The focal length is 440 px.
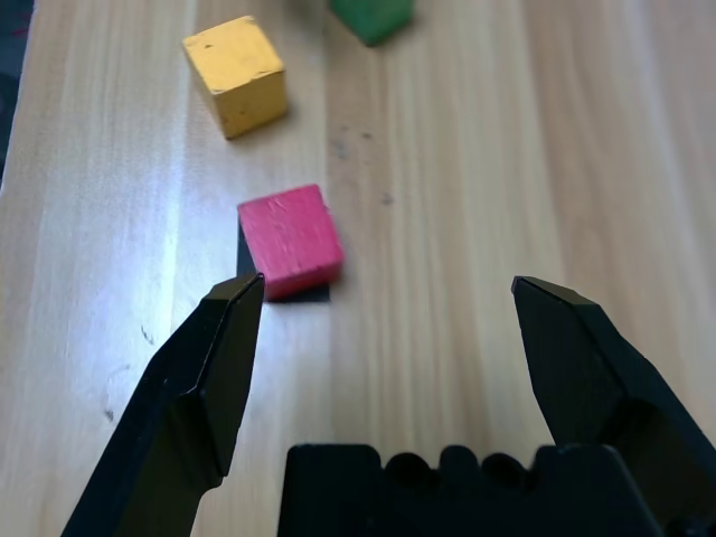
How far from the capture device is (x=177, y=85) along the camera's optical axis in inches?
9.99

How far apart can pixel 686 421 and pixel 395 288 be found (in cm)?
16.7

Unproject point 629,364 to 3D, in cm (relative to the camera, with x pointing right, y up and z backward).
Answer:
(5.3, -1.8, -8.3)

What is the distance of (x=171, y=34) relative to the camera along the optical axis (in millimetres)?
263

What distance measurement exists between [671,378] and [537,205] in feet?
0.387

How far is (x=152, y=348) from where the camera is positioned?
0.694 feet

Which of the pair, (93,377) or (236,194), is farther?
(236,194)

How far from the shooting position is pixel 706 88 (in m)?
0.301

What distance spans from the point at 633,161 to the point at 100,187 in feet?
1.036

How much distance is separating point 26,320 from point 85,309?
26 millimetres

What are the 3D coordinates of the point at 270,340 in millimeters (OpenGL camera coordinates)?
(-40, -36, -219)

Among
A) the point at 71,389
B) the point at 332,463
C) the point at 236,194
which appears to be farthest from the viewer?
the point at 236,194

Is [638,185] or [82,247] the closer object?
[82,247]

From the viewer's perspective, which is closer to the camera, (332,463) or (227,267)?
(332,463)

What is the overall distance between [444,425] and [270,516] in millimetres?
90

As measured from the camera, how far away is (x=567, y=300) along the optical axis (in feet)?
0.335

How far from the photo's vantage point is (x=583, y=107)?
28.6cm

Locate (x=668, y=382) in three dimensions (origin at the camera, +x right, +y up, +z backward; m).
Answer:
(0.171, -0.061, -0.235)

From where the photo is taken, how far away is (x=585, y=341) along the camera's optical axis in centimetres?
9.1

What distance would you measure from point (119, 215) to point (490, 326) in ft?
0.666

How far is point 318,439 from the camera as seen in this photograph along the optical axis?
0.683 ft

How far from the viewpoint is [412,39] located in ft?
0.943

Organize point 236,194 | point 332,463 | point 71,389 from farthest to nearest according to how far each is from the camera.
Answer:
point 236,194, point 71,389, point 332,463
